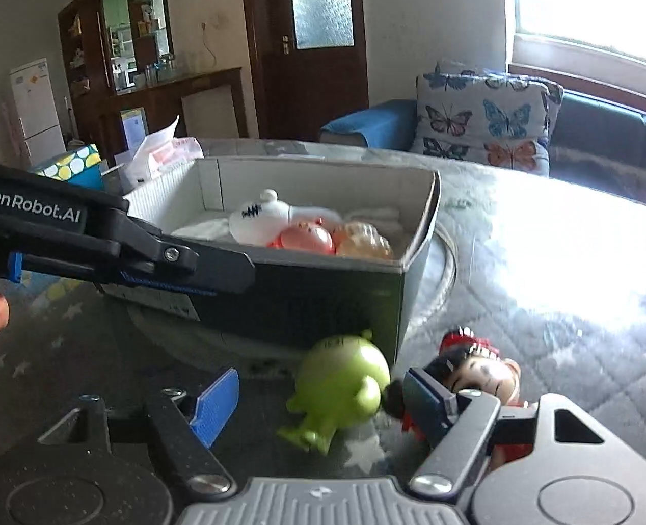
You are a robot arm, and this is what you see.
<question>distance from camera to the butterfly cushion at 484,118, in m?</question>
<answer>Close to 1.377 m.</answer>
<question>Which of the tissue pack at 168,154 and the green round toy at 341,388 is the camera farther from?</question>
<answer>The tissue pack is further.</answer>
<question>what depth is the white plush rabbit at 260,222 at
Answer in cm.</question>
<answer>That's 31.3 cm.</answer>
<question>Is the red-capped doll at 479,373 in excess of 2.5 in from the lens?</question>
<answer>Yep</answer>
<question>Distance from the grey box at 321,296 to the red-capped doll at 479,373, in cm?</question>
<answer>I'd say 9.6 cm.</answer>
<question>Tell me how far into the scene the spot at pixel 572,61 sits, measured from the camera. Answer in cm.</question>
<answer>The camera is 167.5 cm from the spot at pixel 572,61.</answer>
